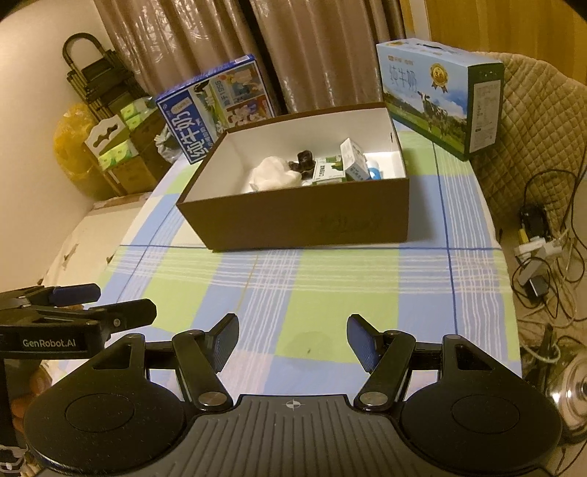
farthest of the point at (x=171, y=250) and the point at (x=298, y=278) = point at (x=171, y=250)
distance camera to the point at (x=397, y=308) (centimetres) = 32.7
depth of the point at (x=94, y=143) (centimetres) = 120.4
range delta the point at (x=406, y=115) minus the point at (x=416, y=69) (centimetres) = 12.9
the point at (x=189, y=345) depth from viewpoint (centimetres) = 8.3
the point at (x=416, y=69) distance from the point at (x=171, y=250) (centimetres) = 62.4
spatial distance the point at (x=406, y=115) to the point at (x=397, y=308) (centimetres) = 47.0
